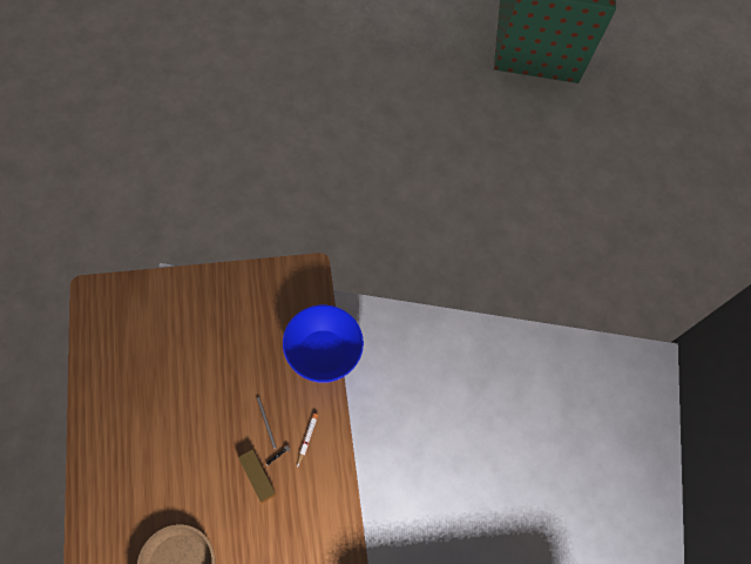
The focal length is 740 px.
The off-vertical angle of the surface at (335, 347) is 90°.
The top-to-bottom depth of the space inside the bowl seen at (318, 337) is 1.8 inches.
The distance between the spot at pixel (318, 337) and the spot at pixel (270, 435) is 6.9 inches.
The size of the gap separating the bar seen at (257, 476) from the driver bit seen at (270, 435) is 1.1 inches.
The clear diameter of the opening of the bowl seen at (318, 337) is 4.8 inches.
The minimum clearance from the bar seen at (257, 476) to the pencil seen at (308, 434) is 1.9 inches.
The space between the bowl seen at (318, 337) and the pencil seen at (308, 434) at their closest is 2.0 inches.
